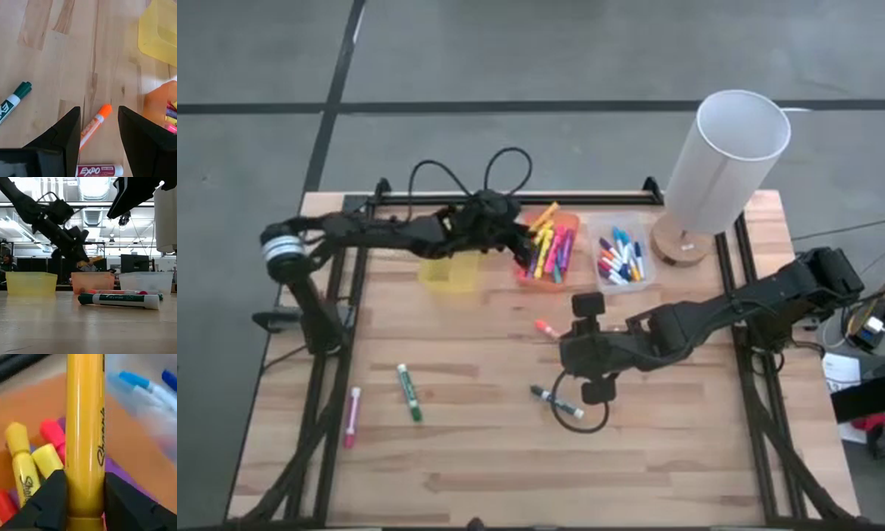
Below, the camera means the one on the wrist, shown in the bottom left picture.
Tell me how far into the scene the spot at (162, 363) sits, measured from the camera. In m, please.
0.345 meters
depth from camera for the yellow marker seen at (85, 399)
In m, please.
0.099 meters
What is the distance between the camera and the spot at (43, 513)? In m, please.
0.067 meters
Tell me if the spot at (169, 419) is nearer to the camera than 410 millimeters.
yes
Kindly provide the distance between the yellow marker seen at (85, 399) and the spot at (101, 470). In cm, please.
2.9 centimeters
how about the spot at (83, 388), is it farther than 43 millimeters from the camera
yes
